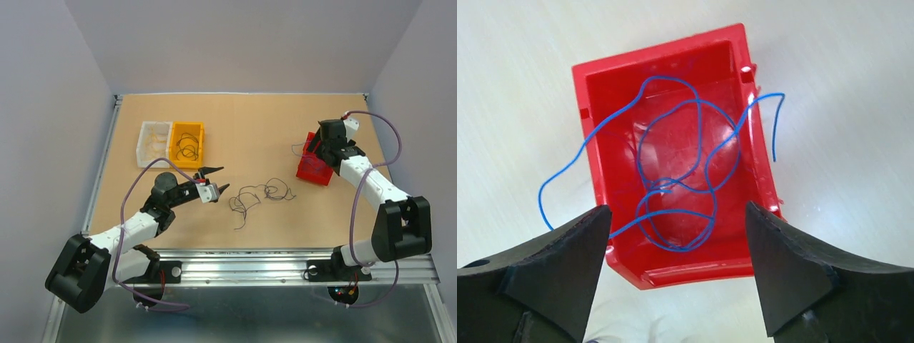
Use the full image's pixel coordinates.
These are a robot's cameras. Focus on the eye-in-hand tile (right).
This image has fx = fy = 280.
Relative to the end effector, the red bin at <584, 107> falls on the left.
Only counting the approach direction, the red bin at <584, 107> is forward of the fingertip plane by 7.9 centimetres.
